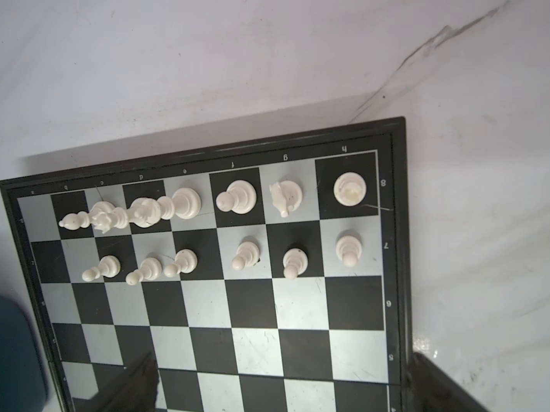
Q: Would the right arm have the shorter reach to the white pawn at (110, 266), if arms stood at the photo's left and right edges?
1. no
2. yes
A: 1. no
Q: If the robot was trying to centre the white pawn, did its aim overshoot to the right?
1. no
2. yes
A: 2. yes
